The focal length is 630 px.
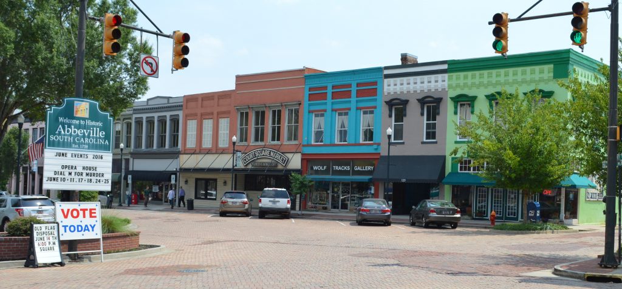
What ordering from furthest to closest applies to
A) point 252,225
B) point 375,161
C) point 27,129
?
point 27,129 → point 375,161 → point 252,225

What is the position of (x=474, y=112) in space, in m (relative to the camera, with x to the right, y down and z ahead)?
(9.24, -1.80, 35.75)

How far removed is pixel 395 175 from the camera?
3747 cm

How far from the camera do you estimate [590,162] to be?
17.7m

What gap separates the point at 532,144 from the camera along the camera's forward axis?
27609mm

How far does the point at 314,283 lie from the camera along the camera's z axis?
39.2ft

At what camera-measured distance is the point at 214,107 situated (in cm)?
4944

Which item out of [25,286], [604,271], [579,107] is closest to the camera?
[25,286]

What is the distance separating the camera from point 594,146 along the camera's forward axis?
59.2ft

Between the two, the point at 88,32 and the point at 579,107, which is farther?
the point at 88,32

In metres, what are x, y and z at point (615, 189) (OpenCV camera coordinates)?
(7.18, 1.07, 14.91)

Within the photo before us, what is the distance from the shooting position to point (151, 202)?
177 feet

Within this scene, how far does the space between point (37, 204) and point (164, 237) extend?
5.46 meters

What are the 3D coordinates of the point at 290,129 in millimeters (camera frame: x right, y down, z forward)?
(-1432, -1090, 44562)

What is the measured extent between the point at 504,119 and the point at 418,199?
11.8 m

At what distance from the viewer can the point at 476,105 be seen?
35906 millimetres

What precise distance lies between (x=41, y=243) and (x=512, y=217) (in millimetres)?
26269

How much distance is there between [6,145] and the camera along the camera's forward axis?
59406 millimetres

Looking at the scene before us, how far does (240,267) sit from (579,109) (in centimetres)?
1057

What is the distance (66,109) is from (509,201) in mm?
25446

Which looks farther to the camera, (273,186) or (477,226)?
(273,186)

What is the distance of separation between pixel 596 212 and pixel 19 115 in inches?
1271

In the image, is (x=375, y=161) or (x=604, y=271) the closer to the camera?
(x=604, y=271)
